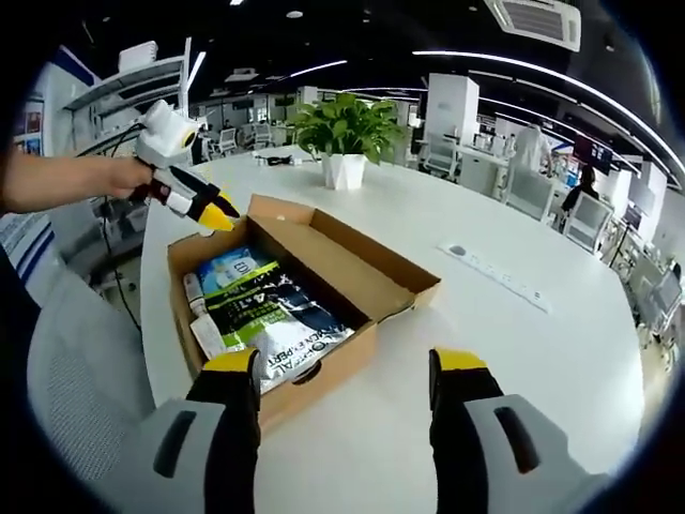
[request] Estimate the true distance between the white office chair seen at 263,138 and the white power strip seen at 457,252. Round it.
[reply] 5.76 meters
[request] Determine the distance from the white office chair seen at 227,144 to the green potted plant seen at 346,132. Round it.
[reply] 5.17 meters
